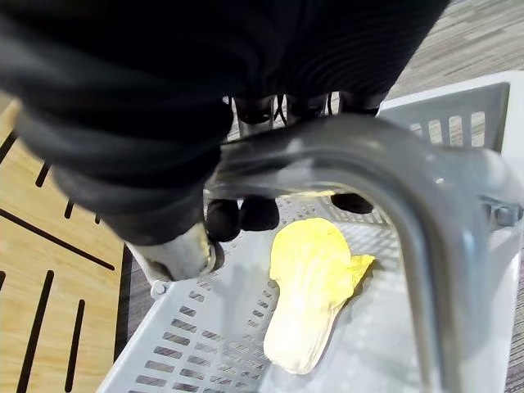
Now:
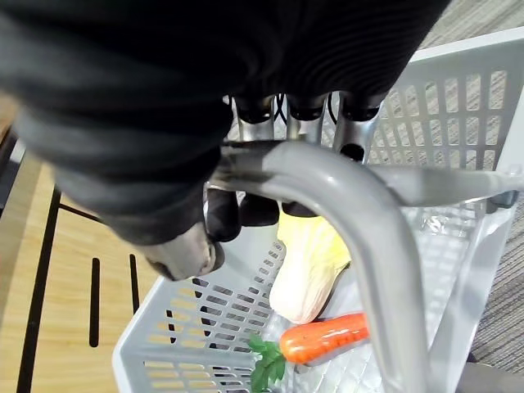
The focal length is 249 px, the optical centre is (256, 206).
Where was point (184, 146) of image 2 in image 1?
on the gripper
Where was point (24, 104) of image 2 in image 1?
on the gripper
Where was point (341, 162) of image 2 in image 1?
moved
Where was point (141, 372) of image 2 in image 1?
out of view
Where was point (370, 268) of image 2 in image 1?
moved
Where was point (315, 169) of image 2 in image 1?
moved
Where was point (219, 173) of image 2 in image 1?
on the gripper
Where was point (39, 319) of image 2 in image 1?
out of view
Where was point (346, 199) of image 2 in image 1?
moved
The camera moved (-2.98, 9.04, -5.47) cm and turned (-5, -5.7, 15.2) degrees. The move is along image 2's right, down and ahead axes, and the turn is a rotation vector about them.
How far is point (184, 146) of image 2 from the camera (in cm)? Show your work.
In image 1: it moves with the camera, so can't triangulate
Depth by eye ≈ 5.4 cm
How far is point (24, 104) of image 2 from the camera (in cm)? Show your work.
In image 1: it moves with the camera, so can't triangulate
Depth by eye ≈ 4.4 cm
